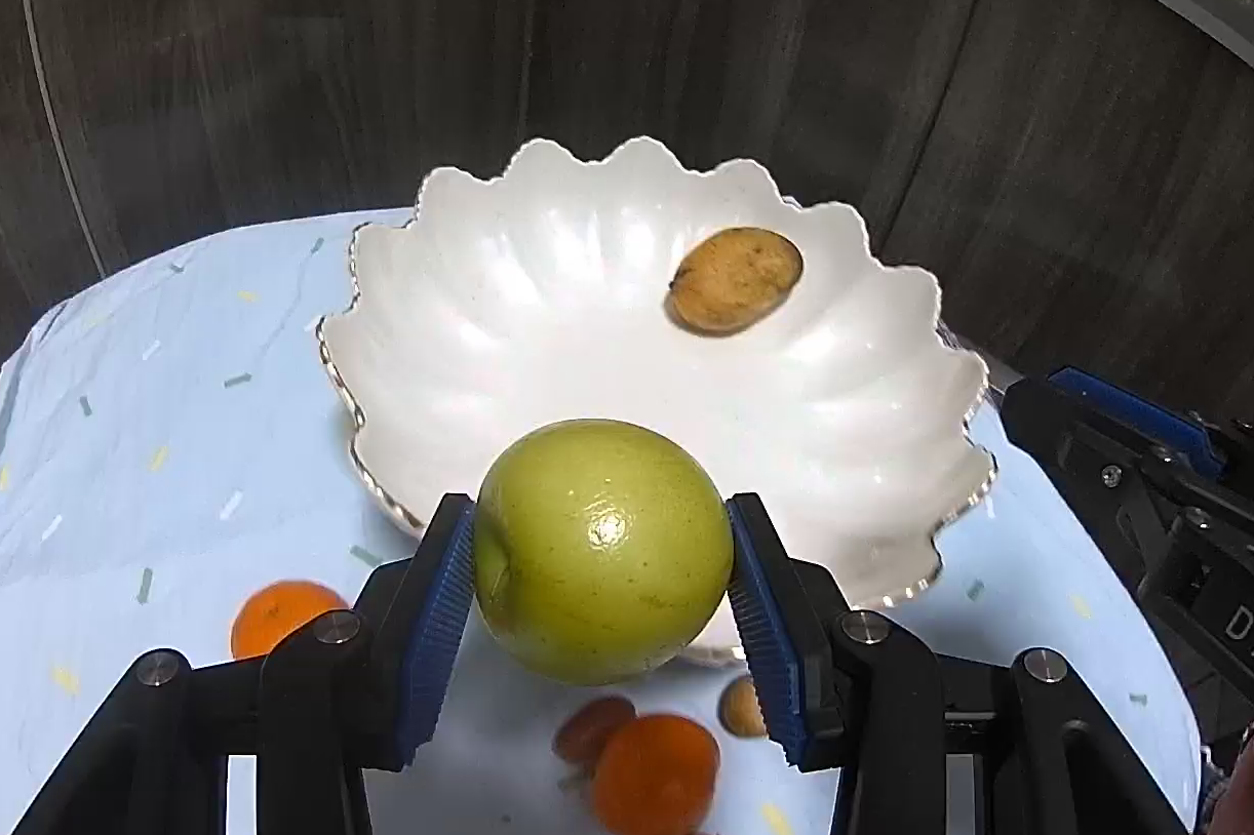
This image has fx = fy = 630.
Planning a pinch grasp: is the green apple narrower than the 60 millimeters finger gap?
yes

Which is nearer to the camera, would you say: the light blue tablecloth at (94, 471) or the green apple? Answer in a sentence.
In this photo, of the light blue tablecloth and the green apple, the one closer to the camera is the green apple.

Find the depth of the white scalloped bowl. Give it in mm. Use a full sentence.
The camera's distance to the white scalloped bowl comes out to 282 millimeters.

